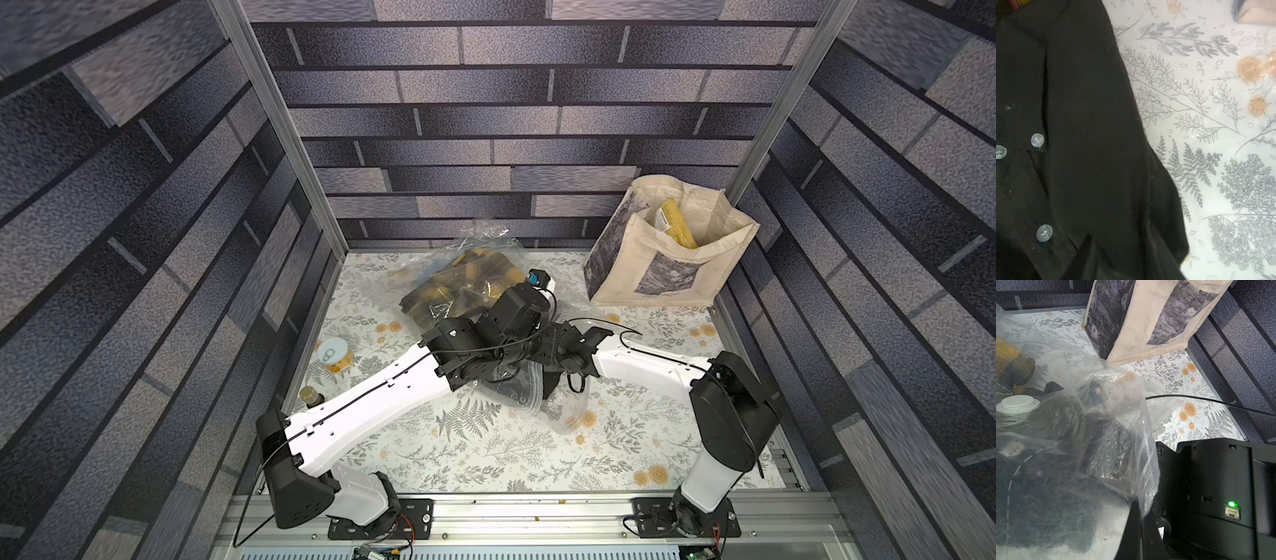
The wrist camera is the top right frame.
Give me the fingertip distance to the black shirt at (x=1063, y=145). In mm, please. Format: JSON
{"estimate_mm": 77}

